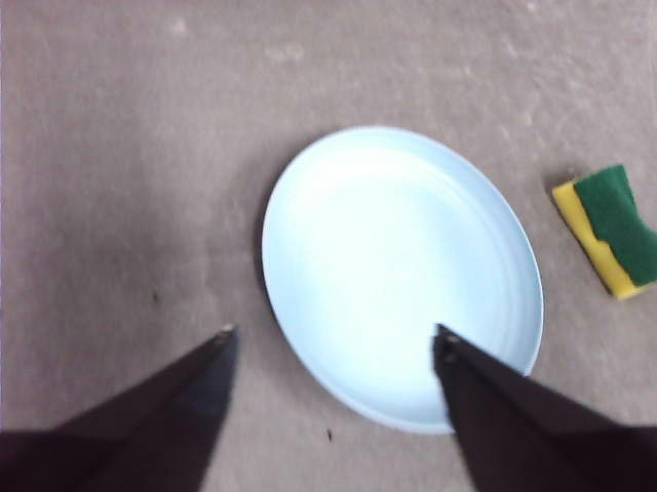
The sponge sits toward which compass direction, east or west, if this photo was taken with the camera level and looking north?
east
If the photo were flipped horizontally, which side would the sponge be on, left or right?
left
